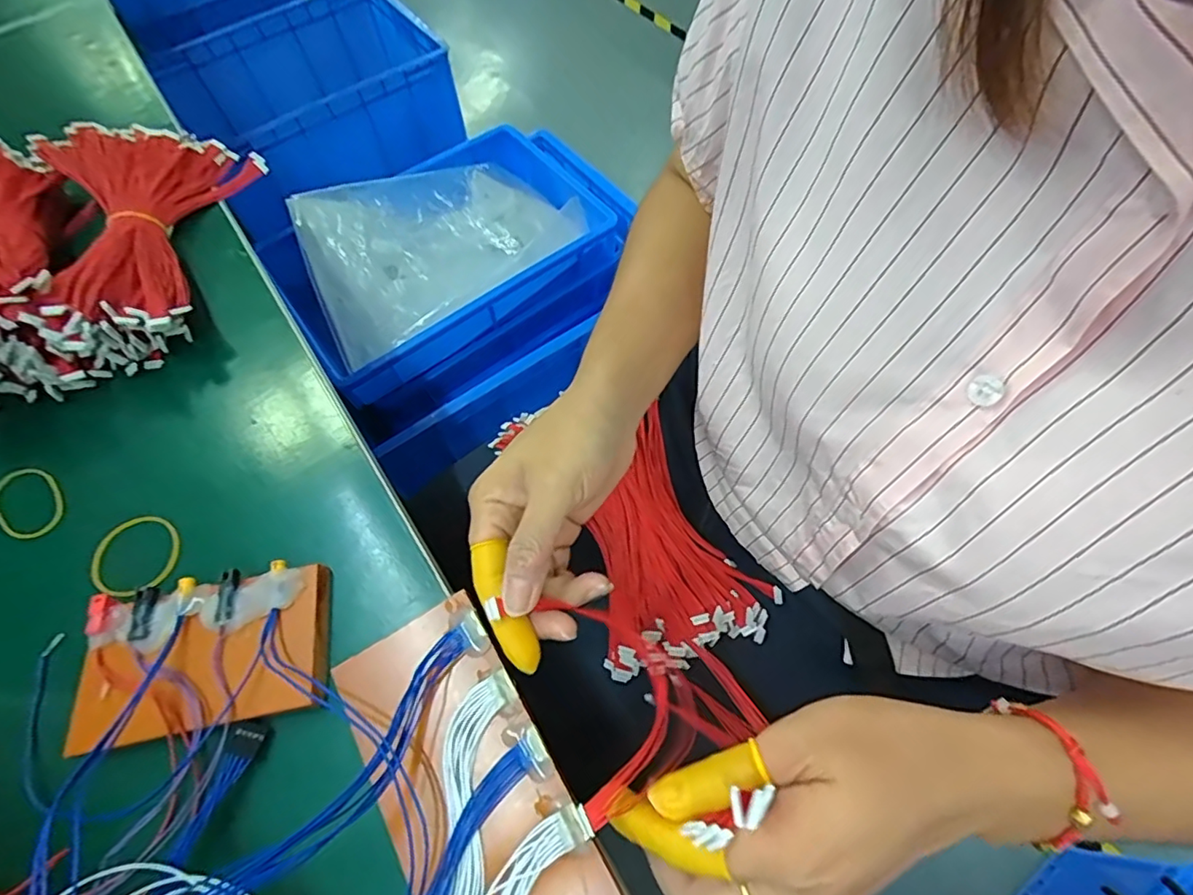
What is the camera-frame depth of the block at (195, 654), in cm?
28.1
